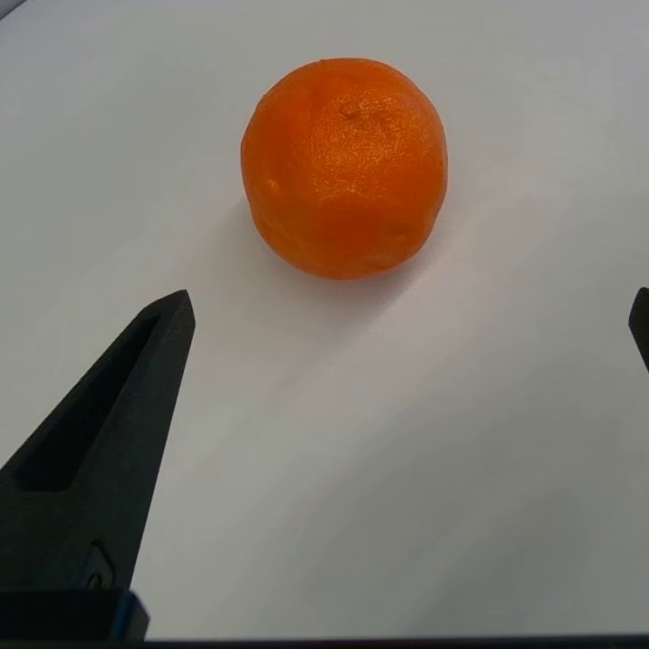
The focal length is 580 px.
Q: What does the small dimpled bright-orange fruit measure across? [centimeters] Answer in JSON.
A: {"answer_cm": 6.9}
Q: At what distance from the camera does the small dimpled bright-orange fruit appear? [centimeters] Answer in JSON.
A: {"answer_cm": 17.9}
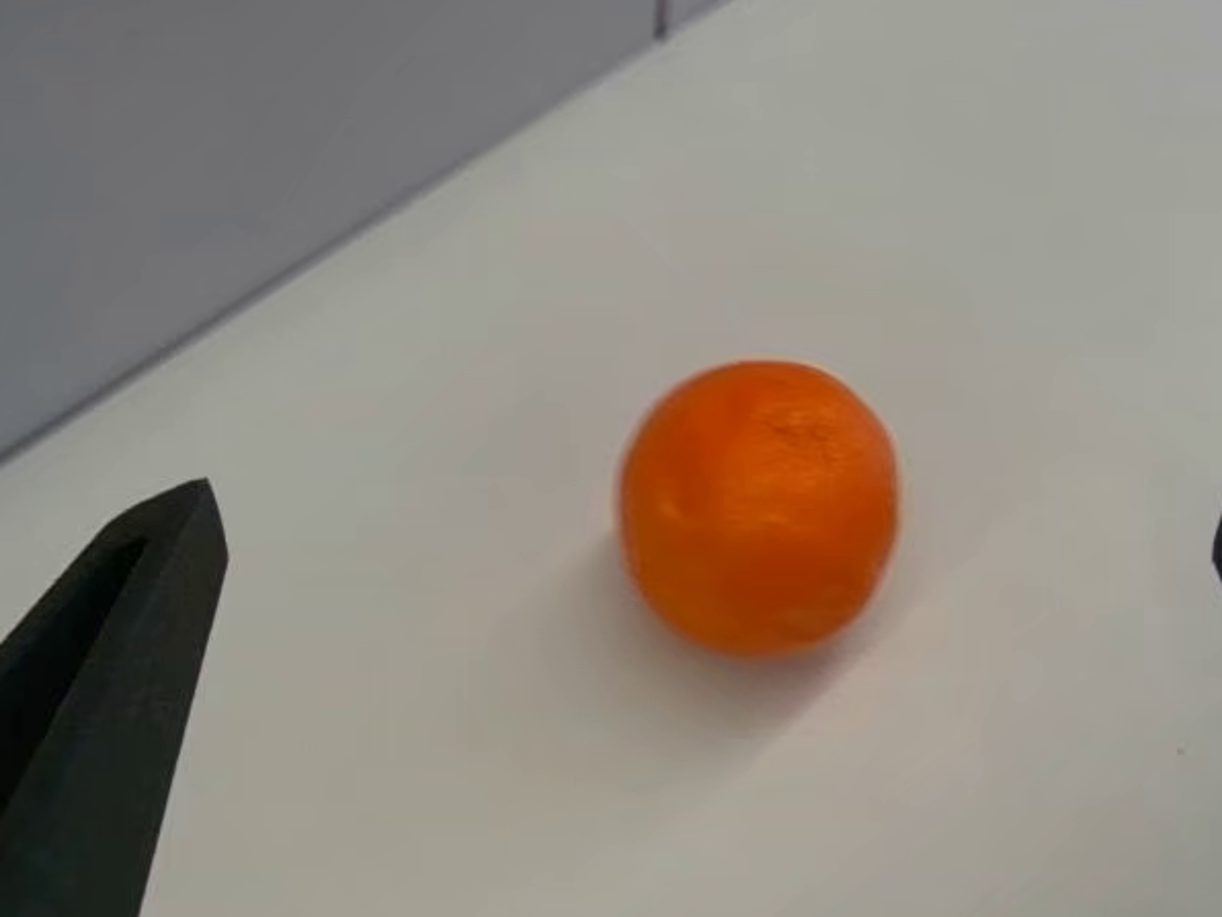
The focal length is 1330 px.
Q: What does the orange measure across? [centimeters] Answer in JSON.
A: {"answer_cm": 7.1}
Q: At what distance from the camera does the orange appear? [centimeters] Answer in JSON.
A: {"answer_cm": 31.9}
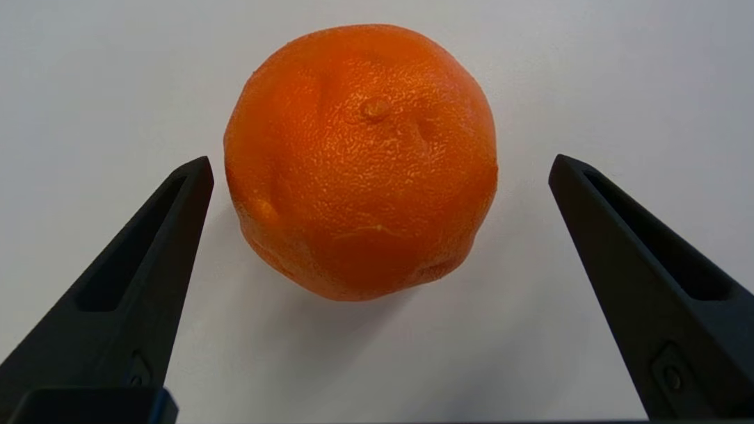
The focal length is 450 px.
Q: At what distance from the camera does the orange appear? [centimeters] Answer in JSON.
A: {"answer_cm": 9.5}
